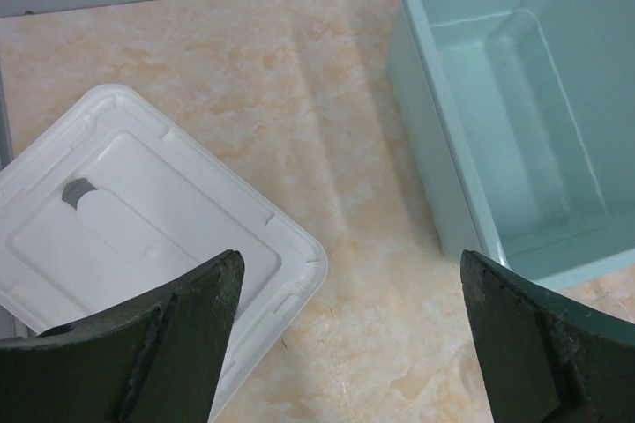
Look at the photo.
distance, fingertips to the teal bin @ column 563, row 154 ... 14.9 inches
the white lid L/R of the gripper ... left
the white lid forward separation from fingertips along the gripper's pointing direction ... 4.4 inches
